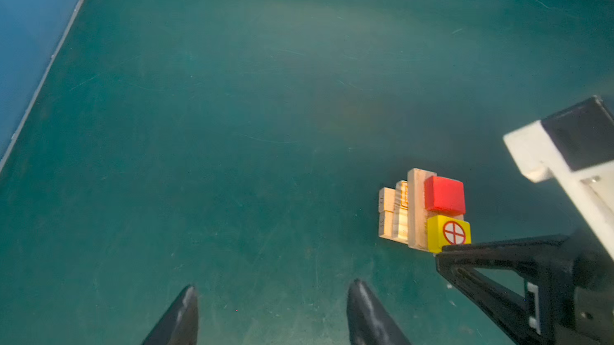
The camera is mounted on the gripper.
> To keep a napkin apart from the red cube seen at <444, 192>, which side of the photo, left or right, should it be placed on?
Left.
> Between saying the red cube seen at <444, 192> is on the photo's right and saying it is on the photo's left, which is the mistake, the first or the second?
The second.
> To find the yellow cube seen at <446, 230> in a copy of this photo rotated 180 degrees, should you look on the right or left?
Left.
